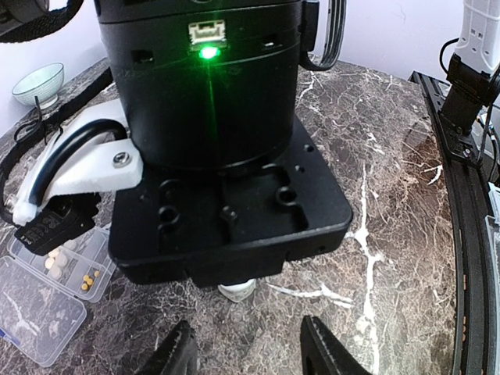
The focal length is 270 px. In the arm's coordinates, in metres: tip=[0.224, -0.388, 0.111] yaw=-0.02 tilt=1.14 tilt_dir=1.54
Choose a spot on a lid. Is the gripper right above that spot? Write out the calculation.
Lid: pixel (41, 316)
Where the gripper would land: (246, 356)
Error right in the picture ≈ -0.183 m
Error up in the picture ≈ 0.008 m
Picture right, in the arm's axes = (cos(yaw), sin(yaw)) = (cos(-0.02), sin(-0.02)) = (1.000, -0.020)
Picture up, in the arm's axes = (-sin(yaw), cos(yaw)) = (0.020, 1.000)
Move = error right × picture right + error up × picture up = -0.183 × (1.000, -0.020) + 0.008 × (0.020, 1.000) = (-0.183, 0.012) m
Goal = tip + move = (0.224, -0.388) + (-0.183, 0.012) = (0.041, -0.376) m
Length of the move = √((-0.183)² + 0.012²) = 0.183 m
Lined up (within 0.02 m)? 0.183 ≥ 0.02, so no
